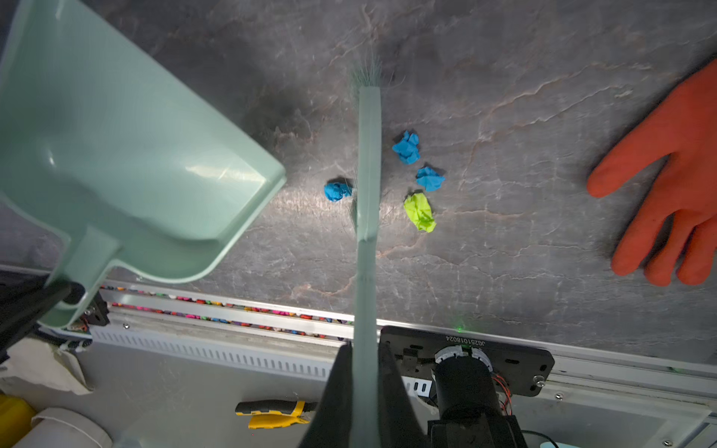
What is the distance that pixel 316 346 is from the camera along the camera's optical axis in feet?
1.127

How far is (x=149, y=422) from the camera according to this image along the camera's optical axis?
19.78 inches

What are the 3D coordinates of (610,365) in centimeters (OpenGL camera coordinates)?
(28.1, -15.9, -28.5)

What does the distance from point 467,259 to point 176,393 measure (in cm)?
53.8

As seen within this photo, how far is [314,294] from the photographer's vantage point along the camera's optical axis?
11.89 inches

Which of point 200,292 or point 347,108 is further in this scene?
point 200,292

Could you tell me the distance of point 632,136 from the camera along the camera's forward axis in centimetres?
18.1

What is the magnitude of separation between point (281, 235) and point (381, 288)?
0.124 metres

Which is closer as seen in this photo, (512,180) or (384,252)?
(512,180)

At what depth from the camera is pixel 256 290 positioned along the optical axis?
12.34 inches

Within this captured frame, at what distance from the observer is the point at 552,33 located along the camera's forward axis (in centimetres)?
17.2

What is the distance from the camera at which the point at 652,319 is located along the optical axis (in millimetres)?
252

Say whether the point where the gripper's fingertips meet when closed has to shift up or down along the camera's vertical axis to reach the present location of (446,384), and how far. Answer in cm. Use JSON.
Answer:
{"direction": "down", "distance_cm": 11.2}

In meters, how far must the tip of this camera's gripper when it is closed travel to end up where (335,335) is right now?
0.258

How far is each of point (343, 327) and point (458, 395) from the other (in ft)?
0.473

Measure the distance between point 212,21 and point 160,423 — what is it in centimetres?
67.3

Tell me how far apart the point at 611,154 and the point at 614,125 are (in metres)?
0.021

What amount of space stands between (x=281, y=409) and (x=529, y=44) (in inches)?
20.04

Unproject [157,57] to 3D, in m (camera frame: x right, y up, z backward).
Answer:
(-0.177, 0.127, -0.216)

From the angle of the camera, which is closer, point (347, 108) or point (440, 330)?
point (347, 108)

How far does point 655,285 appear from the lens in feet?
0.777

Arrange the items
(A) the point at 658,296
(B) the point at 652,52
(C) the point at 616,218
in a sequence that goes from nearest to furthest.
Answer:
(B) the point at 652,52 < (C) the point at 616,218 < (A) the point at 658,296

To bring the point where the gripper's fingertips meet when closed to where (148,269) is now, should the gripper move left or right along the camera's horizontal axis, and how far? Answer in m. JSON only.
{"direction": "left", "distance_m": 0.159}

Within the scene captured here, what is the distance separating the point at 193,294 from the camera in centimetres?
33.8

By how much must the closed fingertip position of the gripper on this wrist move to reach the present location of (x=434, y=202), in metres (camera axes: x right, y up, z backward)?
(0.068, 0.062, -0.139)

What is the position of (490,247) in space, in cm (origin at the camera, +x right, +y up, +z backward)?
(12.4, -2.9, -24.4)

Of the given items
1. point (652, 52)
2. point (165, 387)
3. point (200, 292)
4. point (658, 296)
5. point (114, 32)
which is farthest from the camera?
point (165, 387)
